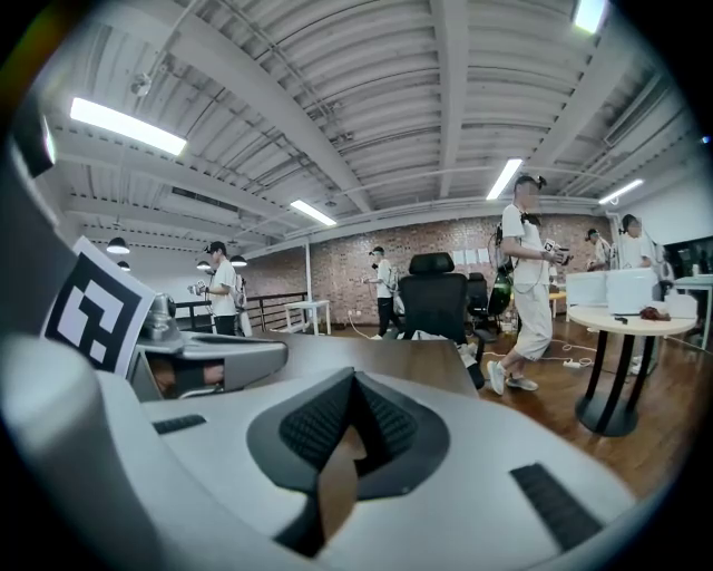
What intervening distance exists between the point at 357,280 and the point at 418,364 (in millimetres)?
3612

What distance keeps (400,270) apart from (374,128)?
276.1 cm

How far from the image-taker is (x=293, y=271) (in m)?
4.767

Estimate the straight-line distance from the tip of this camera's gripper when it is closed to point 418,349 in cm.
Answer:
64.9

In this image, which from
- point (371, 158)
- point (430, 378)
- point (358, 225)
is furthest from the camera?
point (358, 225)

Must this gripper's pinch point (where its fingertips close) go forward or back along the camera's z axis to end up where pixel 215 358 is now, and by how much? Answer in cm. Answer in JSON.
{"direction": "back", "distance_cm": 2.0}

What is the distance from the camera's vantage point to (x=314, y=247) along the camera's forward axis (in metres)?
4.584

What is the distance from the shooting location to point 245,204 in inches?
103.96

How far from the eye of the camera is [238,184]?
237.2 centimetres

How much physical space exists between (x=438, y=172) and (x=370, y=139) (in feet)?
3.418

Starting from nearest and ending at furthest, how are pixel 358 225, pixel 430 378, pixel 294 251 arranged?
pixel 430 378 → pixel 358 225 → pixel 294 251

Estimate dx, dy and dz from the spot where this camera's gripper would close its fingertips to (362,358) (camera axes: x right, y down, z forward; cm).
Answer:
(3.6, 24.5, 52.5)

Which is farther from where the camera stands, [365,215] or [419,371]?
[365,215]

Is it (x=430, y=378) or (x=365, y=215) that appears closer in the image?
(x=430, y=378)

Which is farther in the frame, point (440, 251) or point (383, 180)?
point (440, 251)

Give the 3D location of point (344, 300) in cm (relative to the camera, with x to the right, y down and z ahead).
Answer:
(-27.0, 43.9, 423.4)

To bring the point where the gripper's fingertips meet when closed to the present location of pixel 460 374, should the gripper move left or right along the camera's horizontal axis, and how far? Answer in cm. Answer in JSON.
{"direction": "right", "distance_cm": 32.0}

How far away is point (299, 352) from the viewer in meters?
0.730

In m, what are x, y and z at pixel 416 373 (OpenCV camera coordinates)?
(0.191, 0.283, 0.475)

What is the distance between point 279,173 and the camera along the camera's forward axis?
2.331m

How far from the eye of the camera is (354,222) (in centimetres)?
398.2

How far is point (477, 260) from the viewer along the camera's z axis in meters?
3.118

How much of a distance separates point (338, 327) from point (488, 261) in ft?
12.485

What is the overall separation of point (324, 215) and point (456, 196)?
295.9 cm

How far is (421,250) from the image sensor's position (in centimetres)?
356.0

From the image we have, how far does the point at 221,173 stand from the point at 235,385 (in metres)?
3.331

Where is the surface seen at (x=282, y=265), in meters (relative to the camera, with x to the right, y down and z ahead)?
(-2.259, -0.536, 4.937)
